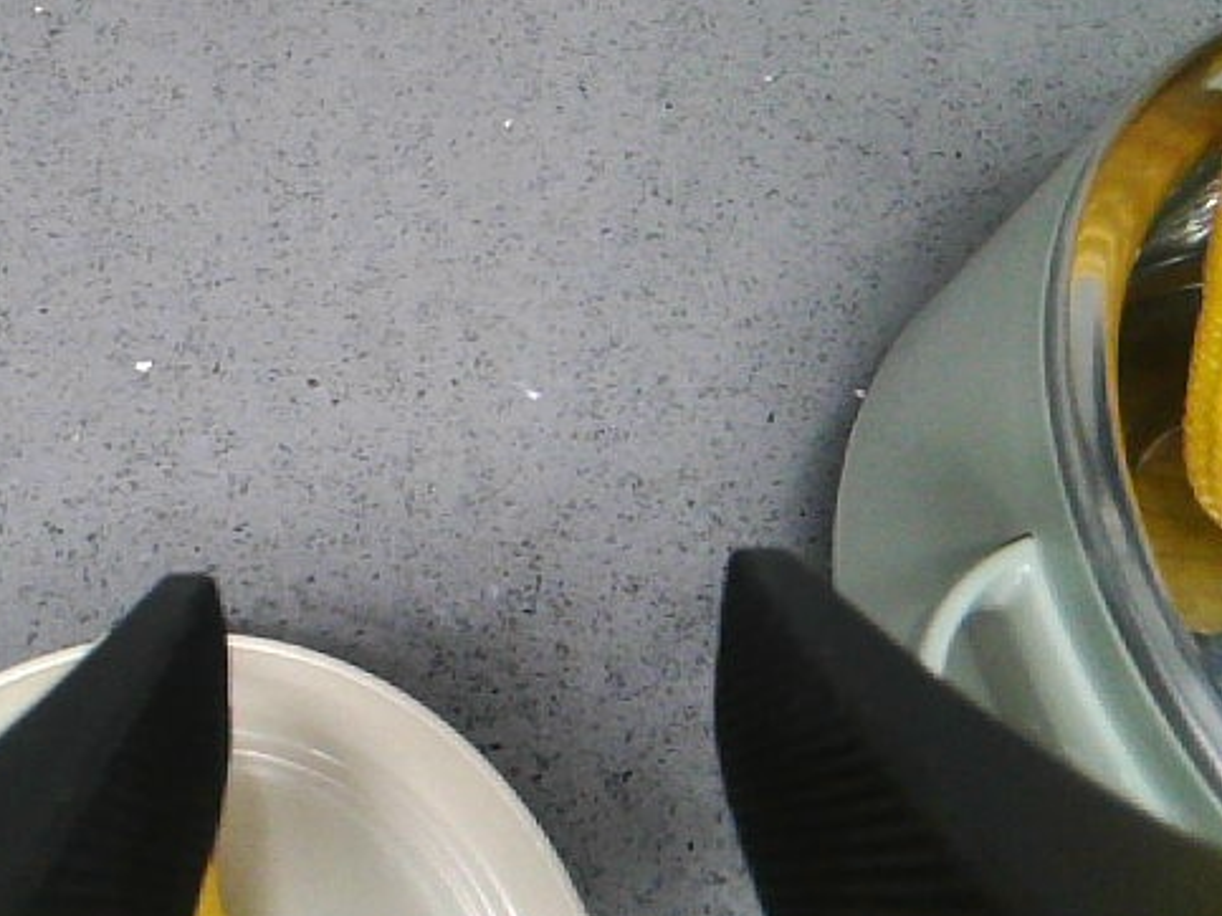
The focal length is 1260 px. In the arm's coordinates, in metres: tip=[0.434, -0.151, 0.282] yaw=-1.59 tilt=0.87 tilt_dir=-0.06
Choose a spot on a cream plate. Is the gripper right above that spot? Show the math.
Cream plate: at (385, 861)
Spot straight below the gripper: (401, 858)
Offset right in the picture ≈ -0.004 m
Offset up in the picture ≈ 0.000 m
Picture right, in the arm's axes = (cos(yaw), sin(yaw)) = (cos(-1.59), sin(-1.59)) = (-0.019, -1.000)
Picture up, in the arm's axes = (-sin(yaw), cos(yaw)) = (1.000, -0.019)
Move = offset right * picture right + offset up * picture up = -0.004 * (-0.019, -1.000) + 0.000 * (1.000, -0.019) = (0.000, 0.004) m
Goal = tip + move = (0.434, -0.151) + (0.000, 0.004) = (0.434, -0.147) m
Distance to move = sqrt(0.000^2 + 0.004^2) = 0.004 m
Lined up (within 0.02 m)? 0.004 < 0.02, so yes
